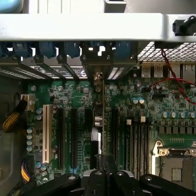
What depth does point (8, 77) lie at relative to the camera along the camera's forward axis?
0.21 m

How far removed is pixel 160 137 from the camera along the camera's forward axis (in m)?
0.25

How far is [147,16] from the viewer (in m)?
0.10

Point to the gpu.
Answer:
[103,122]

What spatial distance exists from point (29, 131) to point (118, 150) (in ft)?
0.46

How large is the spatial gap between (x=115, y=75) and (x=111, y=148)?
116mm

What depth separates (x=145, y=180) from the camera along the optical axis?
0.10 m

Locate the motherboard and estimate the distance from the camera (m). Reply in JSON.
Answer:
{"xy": [166, 110], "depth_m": 0.248}

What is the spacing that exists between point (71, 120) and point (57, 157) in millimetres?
60

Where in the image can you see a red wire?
[185,85]

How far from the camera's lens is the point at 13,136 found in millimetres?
222

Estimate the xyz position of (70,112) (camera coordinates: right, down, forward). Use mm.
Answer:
(-43, 22, 247)

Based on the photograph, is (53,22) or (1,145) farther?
(1,145)

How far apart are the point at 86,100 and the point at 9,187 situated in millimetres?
159

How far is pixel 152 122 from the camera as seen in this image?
0.25m

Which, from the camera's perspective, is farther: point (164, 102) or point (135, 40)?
point (164, 102)

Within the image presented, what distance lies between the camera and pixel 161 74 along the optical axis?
0.23 meters

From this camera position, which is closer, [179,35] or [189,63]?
[179,35]

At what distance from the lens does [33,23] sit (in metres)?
0.10

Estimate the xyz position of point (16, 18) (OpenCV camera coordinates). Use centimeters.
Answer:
(-5.0, -4.9, 9.6)
